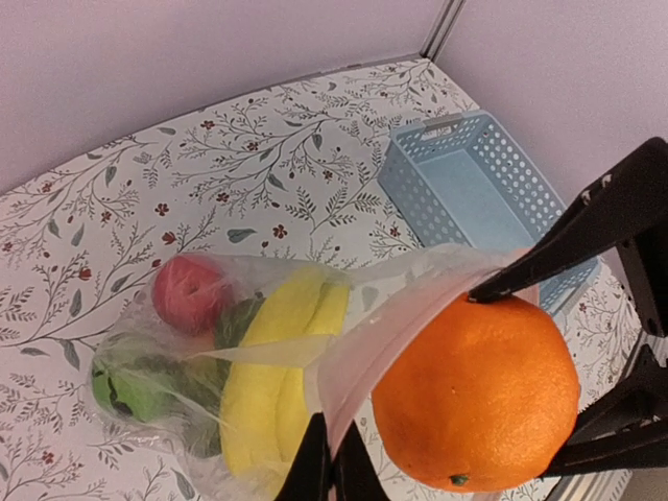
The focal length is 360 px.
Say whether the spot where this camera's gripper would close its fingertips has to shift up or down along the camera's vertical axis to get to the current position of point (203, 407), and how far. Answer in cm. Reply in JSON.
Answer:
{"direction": "down", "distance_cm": 7.3}

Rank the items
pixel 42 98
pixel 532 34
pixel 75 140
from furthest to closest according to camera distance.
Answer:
1. pixel 532 34
2. pixel 75 140
3. pixel 42 98

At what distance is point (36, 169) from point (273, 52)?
15.10 inches

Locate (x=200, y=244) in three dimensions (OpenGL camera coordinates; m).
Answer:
(-0.143, 0.002, -0.375)

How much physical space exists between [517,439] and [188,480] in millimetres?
309

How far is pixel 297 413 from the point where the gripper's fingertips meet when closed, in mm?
121

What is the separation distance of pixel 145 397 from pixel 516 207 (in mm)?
540

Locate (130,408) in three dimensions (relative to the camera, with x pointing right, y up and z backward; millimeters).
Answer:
(-157, -128, -231)

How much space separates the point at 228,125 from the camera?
1.509ft

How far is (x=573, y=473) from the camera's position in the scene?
8.2 cm

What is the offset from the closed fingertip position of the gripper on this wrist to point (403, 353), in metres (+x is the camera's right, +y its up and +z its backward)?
(0.022, 0.019, -0.011)

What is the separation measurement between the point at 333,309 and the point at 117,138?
40.8 centimetres

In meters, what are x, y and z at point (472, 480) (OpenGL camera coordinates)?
(0.043, -0.070, -0.085)

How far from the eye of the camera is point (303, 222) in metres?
0.416

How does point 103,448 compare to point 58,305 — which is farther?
point 58,305

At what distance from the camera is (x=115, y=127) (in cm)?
40.7

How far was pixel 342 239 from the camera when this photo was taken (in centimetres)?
41.9

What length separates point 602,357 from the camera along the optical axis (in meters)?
0.432

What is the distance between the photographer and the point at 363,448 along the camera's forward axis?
7.3cm

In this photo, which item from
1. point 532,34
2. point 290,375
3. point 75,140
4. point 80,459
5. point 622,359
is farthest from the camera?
point 532,34

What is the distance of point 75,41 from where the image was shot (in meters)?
0.272

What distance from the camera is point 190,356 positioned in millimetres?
267

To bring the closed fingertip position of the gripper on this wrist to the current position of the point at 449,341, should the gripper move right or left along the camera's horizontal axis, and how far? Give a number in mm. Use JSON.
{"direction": "right", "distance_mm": 34}

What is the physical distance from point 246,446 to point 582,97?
70.1cm

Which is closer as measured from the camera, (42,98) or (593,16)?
(42,98)

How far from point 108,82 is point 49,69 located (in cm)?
8.1

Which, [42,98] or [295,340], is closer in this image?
[295,340]
